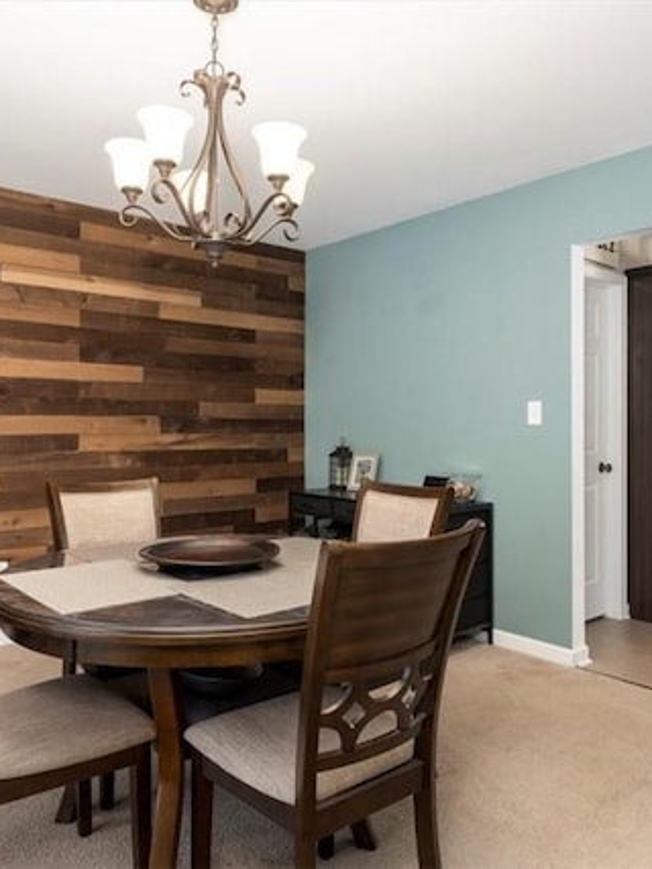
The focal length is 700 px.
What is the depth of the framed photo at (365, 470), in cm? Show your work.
Endpoints: (356, 454), (356, 491)
Physical size ≈ 23.5 cm
Apparent size = 491 − 454 = 37 px
Depth = focal length × physical size / apparent size = 700 × 23.5 / 37 = 444.6 cm
